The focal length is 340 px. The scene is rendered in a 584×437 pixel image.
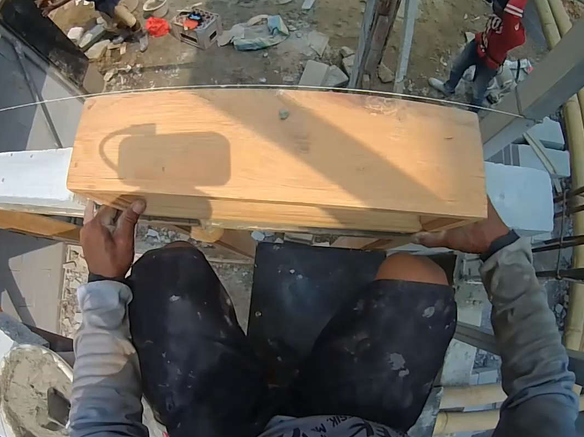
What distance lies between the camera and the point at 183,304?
391mm

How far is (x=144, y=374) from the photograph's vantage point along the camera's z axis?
14.76 inches

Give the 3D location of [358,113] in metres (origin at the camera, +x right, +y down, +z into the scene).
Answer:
(0.064, -0.098, 0.304)

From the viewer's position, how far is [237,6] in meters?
3.231

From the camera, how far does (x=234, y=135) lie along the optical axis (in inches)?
11.83

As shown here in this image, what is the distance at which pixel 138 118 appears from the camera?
0.305 meters

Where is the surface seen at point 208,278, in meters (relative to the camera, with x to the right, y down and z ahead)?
(-0.110, 0.080, 0.433)

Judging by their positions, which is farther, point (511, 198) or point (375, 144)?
point (511, 198)

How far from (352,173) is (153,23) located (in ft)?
12.153

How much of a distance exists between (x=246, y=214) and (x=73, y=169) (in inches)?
8.50

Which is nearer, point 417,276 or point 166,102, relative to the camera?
point 166,102

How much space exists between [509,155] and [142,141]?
2554mm

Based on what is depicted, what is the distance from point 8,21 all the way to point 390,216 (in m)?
2.801

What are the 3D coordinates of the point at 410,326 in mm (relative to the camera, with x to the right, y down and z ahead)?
(140, 124, 360)

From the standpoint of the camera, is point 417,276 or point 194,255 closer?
point 417,276

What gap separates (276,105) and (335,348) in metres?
0.304

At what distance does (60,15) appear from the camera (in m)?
3.446

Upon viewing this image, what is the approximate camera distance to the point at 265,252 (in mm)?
773

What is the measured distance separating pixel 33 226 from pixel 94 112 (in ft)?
5.614

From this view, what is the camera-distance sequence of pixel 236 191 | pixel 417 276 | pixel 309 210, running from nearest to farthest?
pixel 236 191, pixel 417 276, pixel 309 210

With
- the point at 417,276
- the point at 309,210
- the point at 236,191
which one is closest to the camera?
the point at 236,191

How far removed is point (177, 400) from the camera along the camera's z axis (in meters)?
0.353

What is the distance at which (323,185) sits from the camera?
0.962 feet
